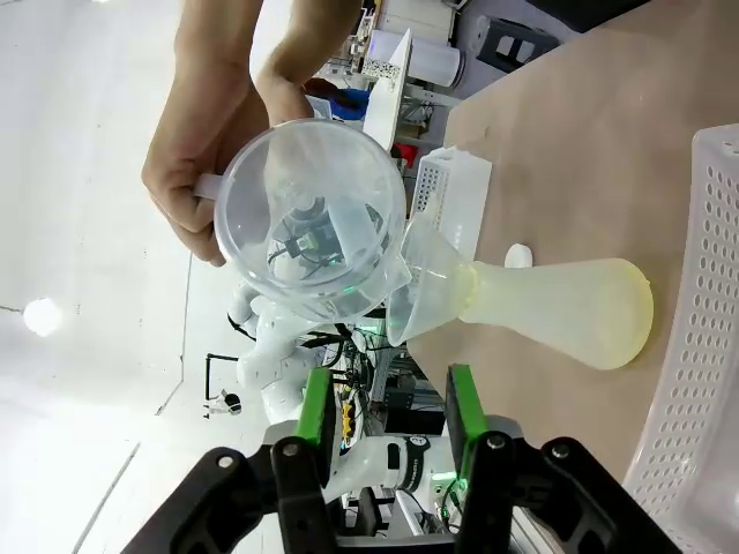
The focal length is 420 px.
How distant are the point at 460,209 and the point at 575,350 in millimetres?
394

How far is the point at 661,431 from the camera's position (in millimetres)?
211

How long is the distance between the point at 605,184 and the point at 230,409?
7.365 feet

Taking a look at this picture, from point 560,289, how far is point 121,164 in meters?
4.505

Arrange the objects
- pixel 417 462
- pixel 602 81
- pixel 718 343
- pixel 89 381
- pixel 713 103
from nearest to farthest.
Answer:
1. pixel 718 343
2. pixel 713 103
3. pixel 602 81
4. pixel 417 462
5. pixel 89 381

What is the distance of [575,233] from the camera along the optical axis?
0.437m

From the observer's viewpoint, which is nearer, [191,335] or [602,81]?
[602,81]

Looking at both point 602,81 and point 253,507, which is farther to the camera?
point 602,81

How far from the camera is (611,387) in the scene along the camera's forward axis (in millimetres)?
344

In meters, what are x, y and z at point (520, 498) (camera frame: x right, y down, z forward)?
(0.042, 0.062, 0.104)

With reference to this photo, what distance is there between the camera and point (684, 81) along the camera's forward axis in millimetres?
273

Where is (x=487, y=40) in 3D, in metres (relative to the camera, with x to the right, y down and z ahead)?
(0.593, -1.250, 1.865)

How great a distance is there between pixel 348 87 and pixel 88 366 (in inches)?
165.46

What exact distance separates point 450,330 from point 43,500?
324.7 cm

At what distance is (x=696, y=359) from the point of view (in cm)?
20.8

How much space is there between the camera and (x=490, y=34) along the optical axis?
6.064 feet

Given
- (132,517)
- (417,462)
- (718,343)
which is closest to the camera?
(718,343)

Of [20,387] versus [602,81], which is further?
[20,387]

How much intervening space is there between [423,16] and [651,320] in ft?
11.833

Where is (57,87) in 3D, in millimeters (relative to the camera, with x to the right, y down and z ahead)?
(-3432, -2116, 3237)

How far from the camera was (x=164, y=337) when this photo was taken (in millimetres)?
4167

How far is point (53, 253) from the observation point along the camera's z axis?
364.0cm

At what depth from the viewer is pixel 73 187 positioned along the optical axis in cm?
356.6
